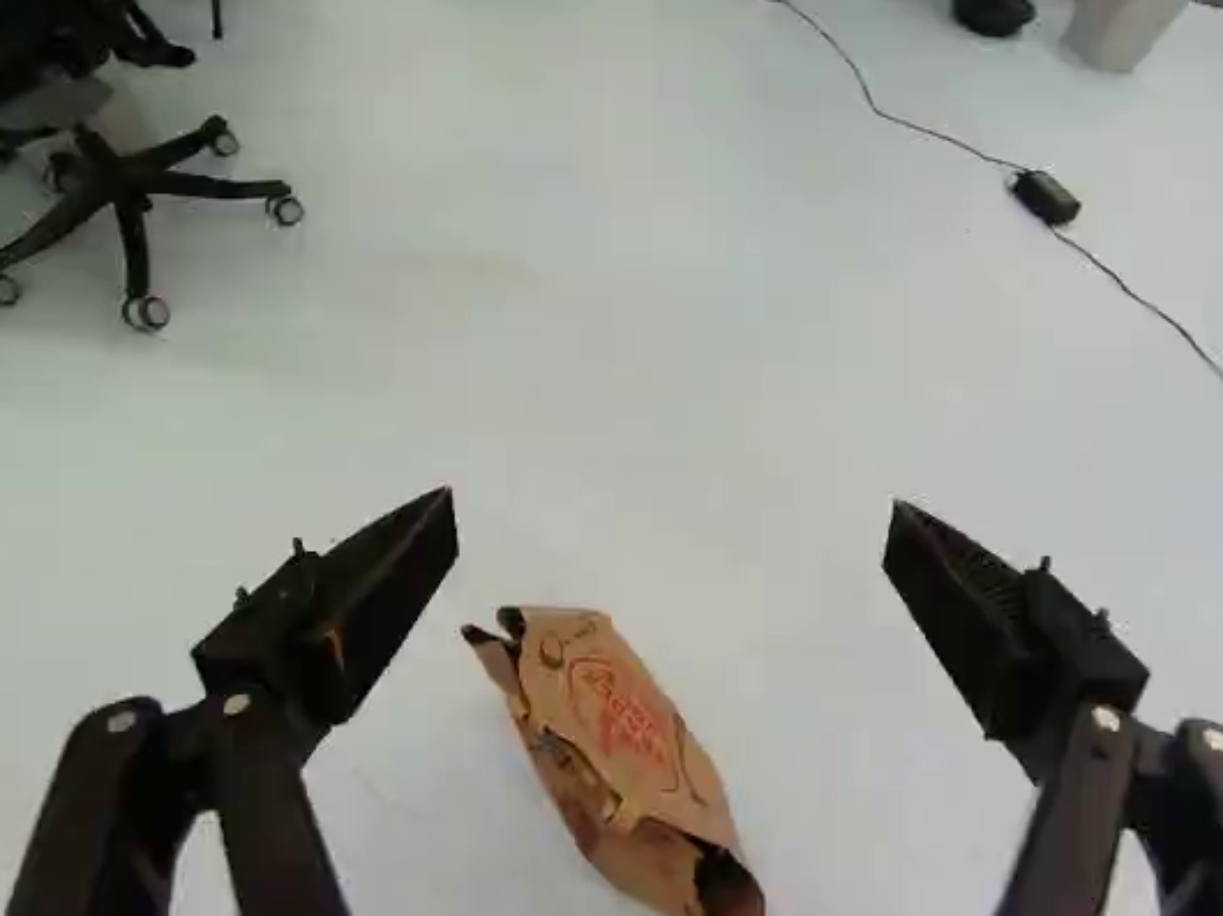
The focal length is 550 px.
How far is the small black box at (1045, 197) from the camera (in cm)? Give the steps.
Real size ≈ 21.2 cm
Opposite edges: (1016, 171), (1072, 222)
Size in the image = √((1072 − 1016)² + (222 − 171)²) = 76 px
Distance = focal length × real size ÷ size in the image = 550 × 21.2 ÷ 76 = 153.4 cm
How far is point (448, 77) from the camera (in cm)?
177.6
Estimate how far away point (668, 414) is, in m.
1.11
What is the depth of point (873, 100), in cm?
183.9
